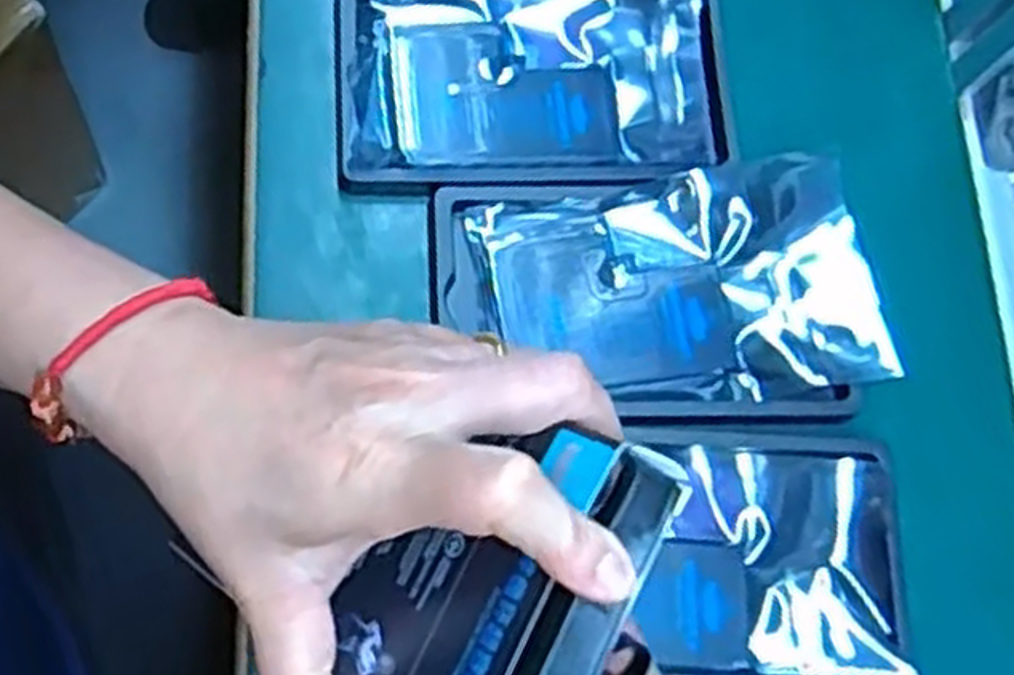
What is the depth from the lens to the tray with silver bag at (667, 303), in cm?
44.0
